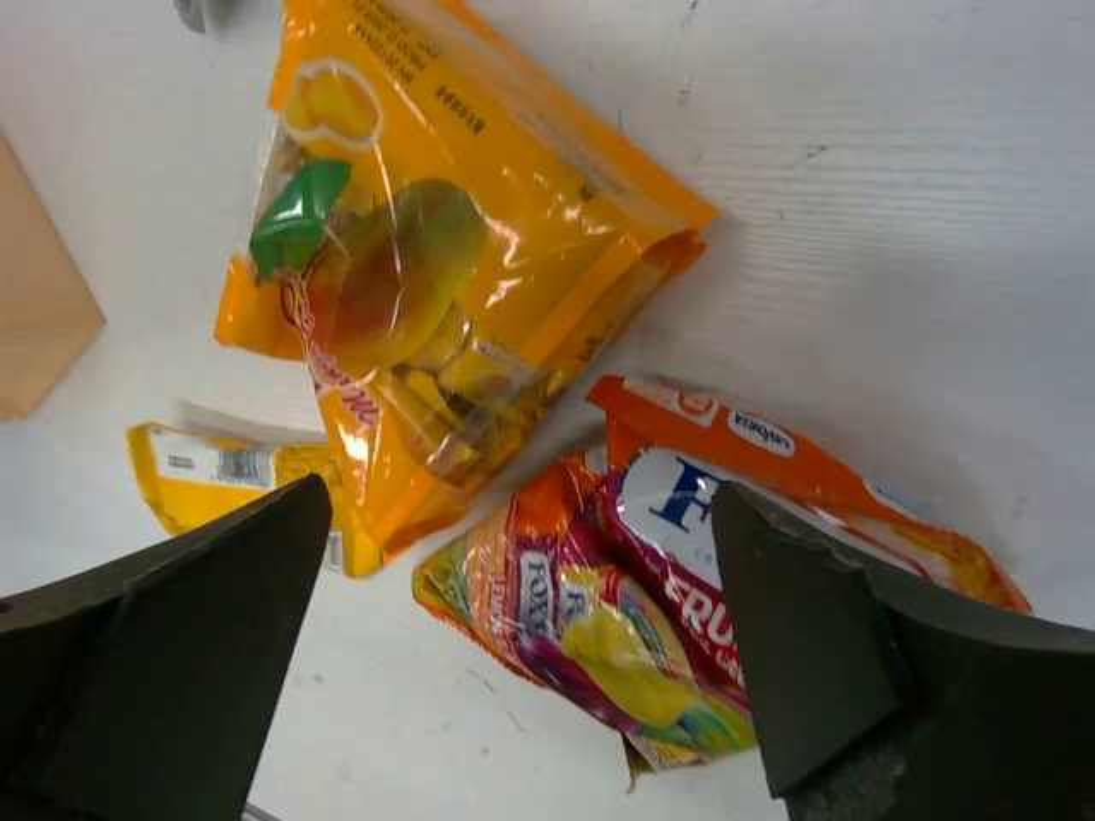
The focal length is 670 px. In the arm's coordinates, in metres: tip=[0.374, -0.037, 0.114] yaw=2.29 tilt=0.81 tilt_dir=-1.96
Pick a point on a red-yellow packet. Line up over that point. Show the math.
Red-yellow packet: pixel (678, 443)
Going straight down, the gripper lands at: (620, 439)
Gap right in the image ≈ 0.018 m
Gap up in the image ≈ 0.001 m
Image right, in the arm's axes = (cos(yaw), sin(yaw)) = (cos(2.29), sin(2.29)) = (-0.659, 0.752)
Image up, in the arm's axes = (-sin(yaw), cos(yaw)) = (-0.752, -0.659)
Move = gap right × image right + gap up × image up = 0.018 × (-0.659, 0.752) + 0.001 × (-0.752, -0.659) = (-0.013, 0.013) m
Target = tip + move = (0.374, -0.037) + (-0.013, 0.013) = (0.361, -0.024) m
Distance to move = √((-0.013)² + 0.013²) = 0.018 m
Lined up already (within 0.02 m)? 0.018 < 0.02, so yes
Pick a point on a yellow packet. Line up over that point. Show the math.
Yellow packet: pixel (462, 231)
Going straight down, the gripper lands at: (620, 439)
Gap right in the image ≈ -0.029 m
Gap up in the image ≈ 0.060 m
Image right, in the arm's axes = (cos(yaw), sin(yaw)) = (cos(2.29), sin(2.29)) = (-0.659, 0.752)
Image up, in the arm's axes = (-sin(yaw), cos(yaw)) = (-0.752, -0.659)
Move = gap right × image right + gap up × image up = -0.029 × (-0.659, 0.752) + 0.060 × (-0.752, -0.659) = (-0.026, -0.061) m
Target = tip + move = (0.374, -0.037) + (-0.026, -0.061) = (0.348, -0.098) m
Distance to move = √((-0.026)² + (-0.061)²) = 0.066 m
Lined up already (within 0.02 m)? 0.066 ≥ 0.02, so no
